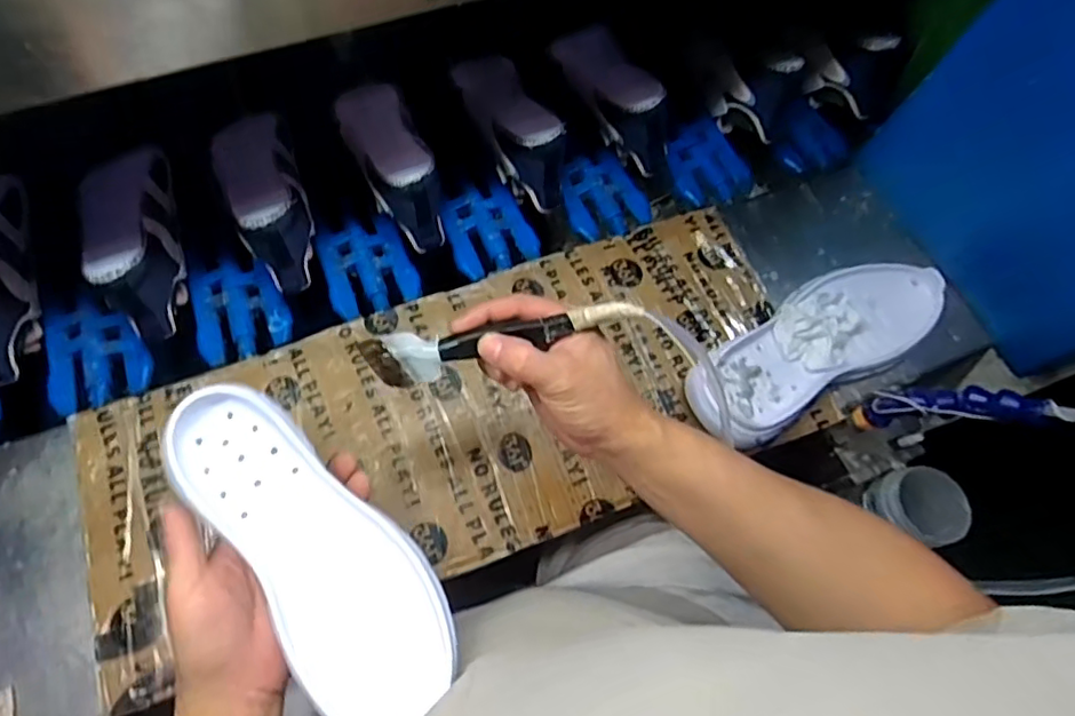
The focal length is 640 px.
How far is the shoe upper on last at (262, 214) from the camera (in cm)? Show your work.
Opposite edges: (238, 120), (302, 291)
Physical size parallel to the image plane ≈ 18.9 cm
Apparent size = √((302 - 238)² + (291 - 120)²) = 183 px
Depth = focal length × physical size / apparent size = 640 × 18.9 / 183 = 66.1 cm
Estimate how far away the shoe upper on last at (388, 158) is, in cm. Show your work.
Opposite edges: (356, 88), (440, 247)
Physical size parallel to the image plane ≈ 19.3 cm
Apparent size = √((440 - 356)² + (247 - 88)²) = 180 px
Depth = focal length × physical size / apparent size = 640 × 19.3 / 180 = 68.6 cm
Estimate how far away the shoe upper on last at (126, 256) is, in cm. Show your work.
Opposite edges: (118, 156), (150, 342)
Physical size parallel to the image plane ≈ 18.8 cm
Apparent size = √((150 - 118)² + (342 - 156)²) = 189 px
Depth = focal length × physical size / apparent size = 640 × 18.8 / 189 = 63.7 cm
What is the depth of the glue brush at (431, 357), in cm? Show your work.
Opposite edges: (360, 355), (645, 314)
Physical size parallel to the image plane ≈ 18.4 cm
Apparent size = √((645 - 360)² + (355 - 314)²) = 288 px
Depth = focal length × physical size / apparent size = 640 × 18.4 / 288 = 40.9 cm
